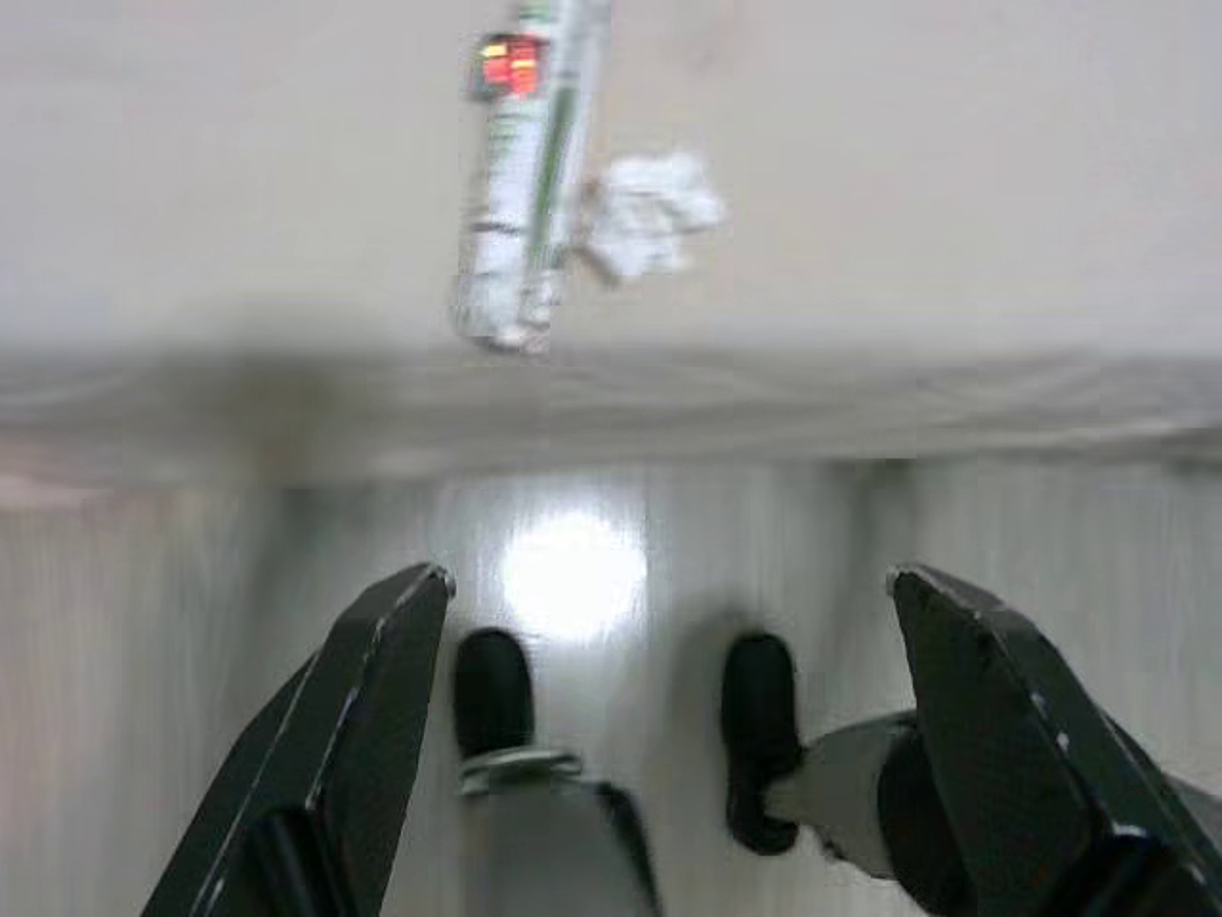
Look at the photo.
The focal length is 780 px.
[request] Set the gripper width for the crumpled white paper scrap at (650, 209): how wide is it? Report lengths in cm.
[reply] ~5.2 centimetres
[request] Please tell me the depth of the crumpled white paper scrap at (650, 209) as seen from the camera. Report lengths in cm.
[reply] ~27.5 centimetres
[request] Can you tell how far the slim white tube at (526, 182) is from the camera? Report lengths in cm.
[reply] ~27.1 centimetres
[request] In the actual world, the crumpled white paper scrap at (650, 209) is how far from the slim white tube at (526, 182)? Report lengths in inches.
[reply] ~1.7 inches
